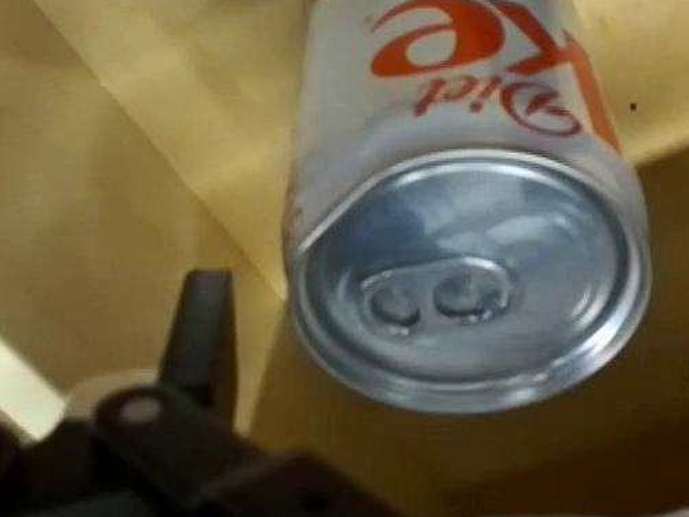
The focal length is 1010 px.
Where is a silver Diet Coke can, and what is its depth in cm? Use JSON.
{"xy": [471, 120], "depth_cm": 13.4}
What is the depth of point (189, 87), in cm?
25.3
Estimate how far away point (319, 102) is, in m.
0.157
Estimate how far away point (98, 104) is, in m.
0.249
